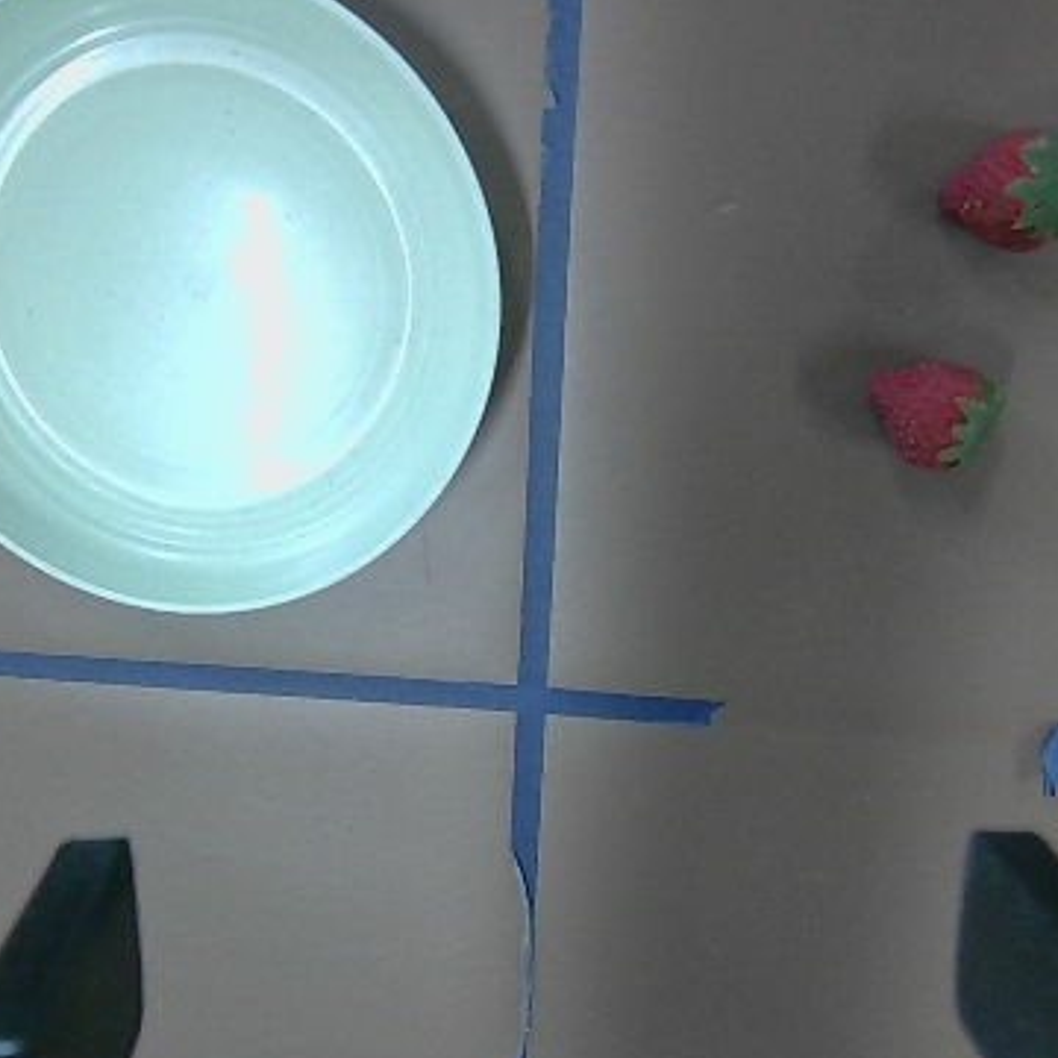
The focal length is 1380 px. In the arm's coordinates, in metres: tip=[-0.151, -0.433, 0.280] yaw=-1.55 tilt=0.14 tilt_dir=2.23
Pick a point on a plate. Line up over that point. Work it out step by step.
Plate: at (177, 280)
Spot straight below the gripper: (606, 399)
Offset right in the picture ≈ -0.131 m
Offset up in the picture ≈ 0.037 m
Picture right, in the arm's axes = (cos(yaw), sin(yaw)) = (cos(-1.55), sin(-1.55)) = (0.021, -1.000)
Picture up, in the arm's axes = (-sin(yaw), cos(yaw)) = (1.000, 0.021)
Move = offset right · picture right + offset up · picture up = -0.131 · (0.021, -1.000) + 0.037 · (1.000, 0.021) = (0.034, 0.132) m
Target = tip + move = (-0.151, -0.433) + (0.034, 0.132) = (-0.117, -0.301) m
Length of the move = √(0.034² + 0.132²) = 0.136 m
Lined up already (within 0.02 m)? 0.136 ≥ 0.02, so no
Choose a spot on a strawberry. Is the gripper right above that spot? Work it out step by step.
Strawberry: at (1021, 192)
Spot straight below the gripper: (606, 399)
Offset right in the picture ≈ 0.108 m
Offset up in the picture ≈ 0.063 m
Picture right, in the arm's axes = (cos(yaw), sin(yaw)) = (cos(-1.55), sin(-1.55)) = (0.021, -1.000)
Picture up, in the arm's axes = (-sin(yaw), cos(yaw)) = (1.000, 0.021)
Move = offset right · picture right + offset up · picture up = 0.108 · (0.021, -1.000) + 0.063 · (1.000, 0.021) = (0.065, -0.107) m
Target = tip + move = (-0.151, -0.433) + (0.065, -0.107) = (-0.086, -0.540) m
Length of the move = √(0.065² + (-0.107)²) = 0.125 m
Lined up (within 0.02 m)? 0.125 ≥ 0.02, so no
